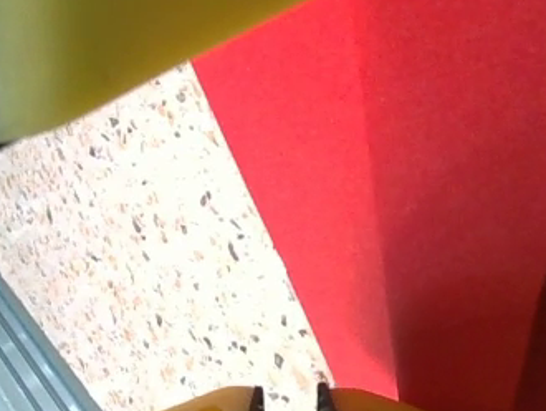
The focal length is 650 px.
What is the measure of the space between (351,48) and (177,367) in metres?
0.10

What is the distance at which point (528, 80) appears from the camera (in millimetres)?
68

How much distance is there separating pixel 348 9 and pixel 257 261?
0.177 ft

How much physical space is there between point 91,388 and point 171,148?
12.4 centimetres

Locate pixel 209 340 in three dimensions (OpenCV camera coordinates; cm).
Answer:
(-1.4, 3.0, 14.7)

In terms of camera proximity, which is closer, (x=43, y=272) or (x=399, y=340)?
(x=399, y=340)

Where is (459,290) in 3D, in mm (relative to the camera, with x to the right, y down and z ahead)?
(24, 11, 84)

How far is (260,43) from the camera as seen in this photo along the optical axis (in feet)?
0.32

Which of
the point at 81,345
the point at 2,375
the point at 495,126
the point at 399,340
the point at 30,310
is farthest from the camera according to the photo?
the point at 2,375

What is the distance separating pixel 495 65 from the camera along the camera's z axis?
0.07 meters

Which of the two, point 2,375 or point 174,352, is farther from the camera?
point 2,375

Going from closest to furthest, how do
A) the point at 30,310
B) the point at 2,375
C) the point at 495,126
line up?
1. the point at 495,126
2. the point at 30,310
3. the point at 2,375

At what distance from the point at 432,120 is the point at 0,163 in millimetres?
187

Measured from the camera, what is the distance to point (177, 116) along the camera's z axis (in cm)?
12.8

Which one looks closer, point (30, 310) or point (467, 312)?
point (467, 312)

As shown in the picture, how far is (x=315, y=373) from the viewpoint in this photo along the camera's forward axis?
4.71 inches

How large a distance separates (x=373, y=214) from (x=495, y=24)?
34 mm

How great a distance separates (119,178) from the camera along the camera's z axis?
15.6 cm

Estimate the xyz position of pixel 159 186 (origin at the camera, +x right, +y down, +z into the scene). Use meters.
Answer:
(-0.025, -0.004, 0.142)

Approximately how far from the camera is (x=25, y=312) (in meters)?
0.26

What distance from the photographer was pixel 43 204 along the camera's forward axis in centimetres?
20.4

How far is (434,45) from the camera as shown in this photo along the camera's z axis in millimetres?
75
